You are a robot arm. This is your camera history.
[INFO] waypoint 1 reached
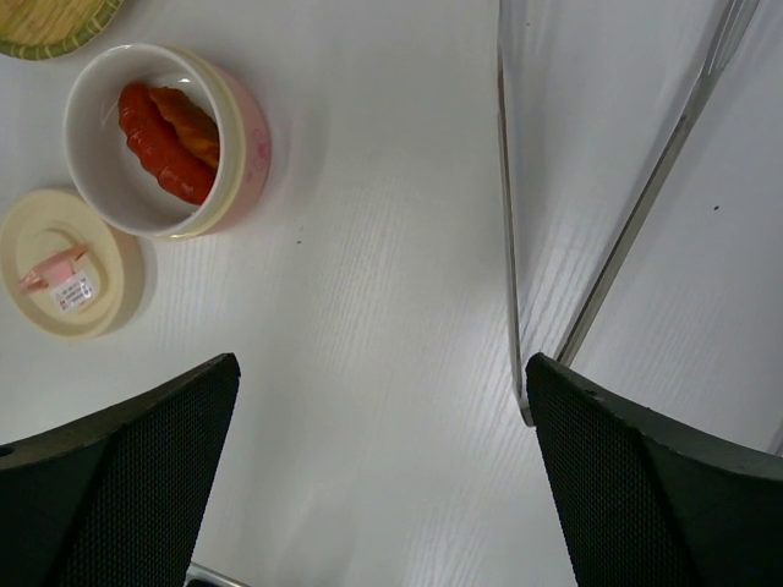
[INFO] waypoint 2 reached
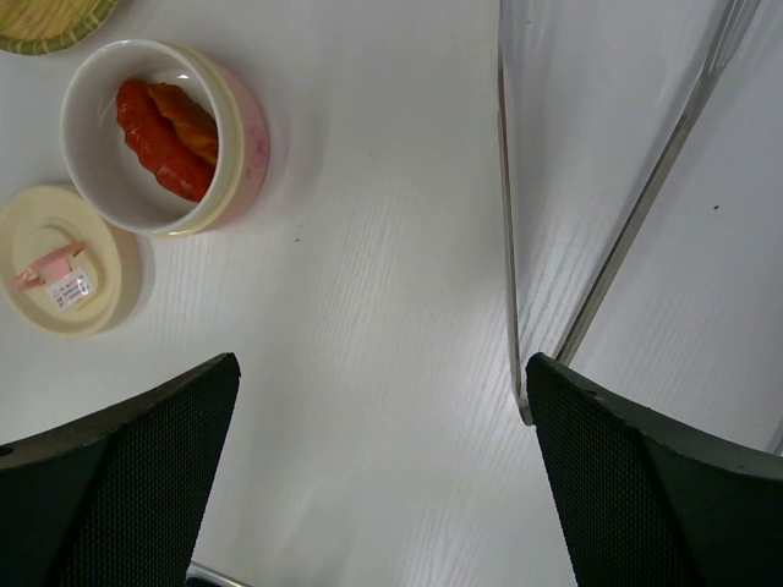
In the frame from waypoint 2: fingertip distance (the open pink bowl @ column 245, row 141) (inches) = 7.6
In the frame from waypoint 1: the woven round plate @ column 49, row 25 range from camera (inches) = 12.5
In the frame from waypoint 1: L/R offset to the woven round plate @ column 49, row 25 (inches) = left by 8.8
